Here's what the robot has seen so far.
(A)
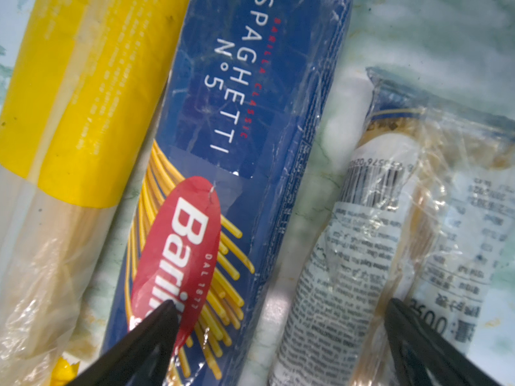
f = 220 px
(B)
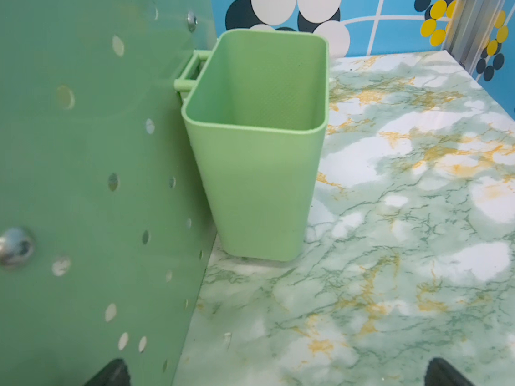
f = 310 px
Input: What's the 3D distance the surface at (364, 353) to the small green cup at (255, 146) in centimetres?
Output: 12.4 centimetres
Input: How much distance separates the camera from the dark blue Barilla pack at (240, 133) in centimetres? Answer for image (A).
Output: 9.6 centimetres
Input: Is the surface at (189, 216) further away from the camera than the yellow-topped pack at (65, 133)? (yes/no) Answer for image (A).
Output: No
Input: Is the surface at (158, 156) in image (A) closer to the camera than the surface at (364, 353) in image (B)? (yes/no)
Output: Yes
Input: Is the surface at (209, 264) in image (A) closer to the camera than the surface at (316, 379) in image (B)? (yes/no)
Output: Yes
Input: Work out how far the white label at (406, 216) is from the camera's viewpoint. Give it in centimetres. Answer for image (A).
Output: 8.5 centimetres
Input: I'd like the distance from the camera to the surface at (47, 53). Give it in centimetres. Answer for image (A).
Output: 12.4 centimetres
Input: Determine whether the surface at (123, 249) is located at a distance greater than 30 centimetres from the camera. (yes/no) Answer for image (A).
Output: No
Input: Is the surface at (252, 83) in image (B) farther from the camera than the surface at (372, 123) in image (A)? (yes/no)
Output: Yes
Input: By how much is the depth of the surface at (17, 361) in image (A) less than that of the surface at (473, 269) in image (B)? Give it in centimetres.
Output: 8.0 centimetres
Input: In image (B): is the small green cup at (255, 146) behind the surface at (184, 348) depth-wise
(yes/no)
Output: No
